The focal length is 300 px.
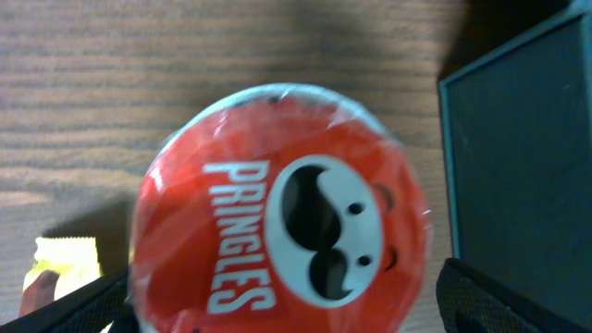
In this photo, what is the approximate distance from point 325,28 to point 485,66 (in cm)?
8.7

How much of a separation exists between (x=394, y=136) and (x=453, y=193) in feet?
0.161

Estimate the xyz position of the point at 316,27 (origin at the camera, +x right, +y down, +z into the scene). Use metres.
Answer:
(0.010, -0.081, 0.174)

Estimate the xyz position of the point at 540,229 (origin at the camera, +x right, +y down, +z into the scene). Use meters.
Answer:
(0.100, 0.026, 0.123)

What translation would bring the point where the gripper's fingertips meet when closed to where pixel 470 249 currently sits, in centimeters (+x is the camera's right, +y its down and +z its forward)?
(9.7, 1.2, 7.2)

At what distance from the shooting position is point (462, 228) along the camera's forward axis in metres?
0.173

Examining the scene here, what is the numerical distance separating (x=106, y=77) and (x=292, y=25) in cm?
10.6

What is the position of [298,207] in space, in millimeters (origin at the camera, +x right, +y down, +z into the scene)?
(0, 10, 72)

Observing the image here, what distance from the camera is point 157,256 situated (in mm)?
66

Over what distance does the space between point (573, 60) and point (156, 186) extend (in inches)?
5.41

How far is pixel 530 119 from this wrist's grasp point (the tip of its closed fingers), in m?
0.112

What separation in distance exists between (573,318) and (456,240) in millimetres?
65

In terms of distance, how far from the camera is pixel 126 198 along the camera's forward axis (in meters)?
0.160

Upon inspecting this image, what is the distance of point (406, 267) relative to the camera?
0.072 metres

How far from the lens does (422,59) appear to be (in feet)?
0.589

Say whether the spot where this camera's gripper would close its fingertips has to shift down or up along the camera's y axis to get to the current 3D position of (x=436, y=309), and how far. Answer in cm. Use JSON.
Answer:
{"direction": "down", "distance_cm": 5.0}

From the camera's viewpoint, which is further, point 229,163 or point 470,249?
point 470,249

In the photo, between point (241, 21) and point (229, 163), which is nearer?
point (229, 163)

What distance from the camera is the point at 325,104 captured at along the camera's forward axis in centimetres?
7.2

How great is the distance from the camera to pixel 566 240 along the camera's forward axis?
0.370 ft

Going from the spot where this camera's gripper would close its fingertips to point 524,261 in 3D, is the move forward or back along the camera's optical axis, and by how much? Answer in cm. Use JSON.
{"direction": "forward", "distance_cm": 3.7}

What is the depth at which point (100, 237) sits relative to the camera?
158mm

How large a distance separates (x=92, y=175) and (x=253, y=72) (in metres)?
0.103

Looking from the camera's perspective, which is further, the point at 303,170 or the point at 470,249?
the point at 470,249

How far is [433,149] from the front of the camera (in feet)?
0.585
